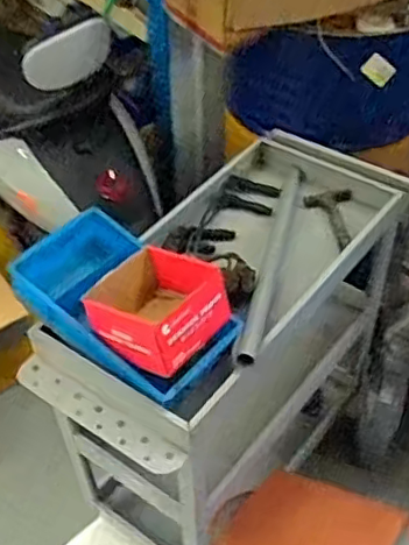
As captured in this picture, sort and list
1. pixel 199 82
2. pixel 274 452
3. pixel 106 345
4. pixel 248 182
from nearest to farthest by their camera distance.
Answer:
1. pixel 106 345
2. pixel 248 182
3. pixel 274 452
4. pixel 199 82

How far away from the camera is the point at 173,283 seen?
44.99 inches

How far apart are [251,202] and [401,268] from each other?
45.2 cm

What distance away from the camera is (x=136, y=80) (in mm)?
2044

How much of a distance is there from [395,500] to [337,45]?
45.00 inches

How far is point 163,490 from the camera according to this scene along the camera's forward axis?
4.285 ft

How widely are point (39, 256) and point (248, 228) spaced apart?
0.466 m

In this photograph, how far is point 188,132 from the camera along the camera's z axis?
85.33 inches

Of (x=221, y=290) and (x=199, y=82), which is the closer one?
(x=221, y=290)

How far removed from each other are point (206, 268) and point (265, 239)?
1.160 feet

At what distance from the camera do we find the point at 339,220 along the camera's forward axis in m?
1.479

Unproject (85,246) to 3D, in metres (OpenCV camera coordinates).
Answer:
(-0.206, -0.043, 1.211)

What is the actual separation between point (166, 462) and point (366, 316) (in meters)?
0.854

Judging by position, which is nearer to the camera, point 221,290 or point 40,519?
point 221,290

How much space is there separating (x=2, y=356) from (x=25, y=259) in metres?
0.700

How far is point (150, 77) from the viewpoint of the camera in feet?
6.584

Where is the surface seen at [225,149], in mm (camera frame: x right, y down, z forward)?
(65, -374, 2185)

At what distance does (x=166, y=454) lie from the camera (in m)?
1.043

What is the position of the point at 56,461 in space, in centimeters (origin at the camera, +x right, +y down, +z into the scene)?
(-39.4, 50.4, 180.0)

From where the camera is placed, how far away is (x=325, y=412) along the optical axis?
5.964 feet

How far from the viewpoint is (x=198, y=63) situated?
1901mm

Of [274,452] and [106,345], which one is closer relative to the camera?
[106,345]

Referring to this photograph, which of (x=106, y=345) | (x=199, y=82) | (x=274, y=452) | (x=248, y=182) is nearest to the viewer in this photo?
(x=106, y=345)
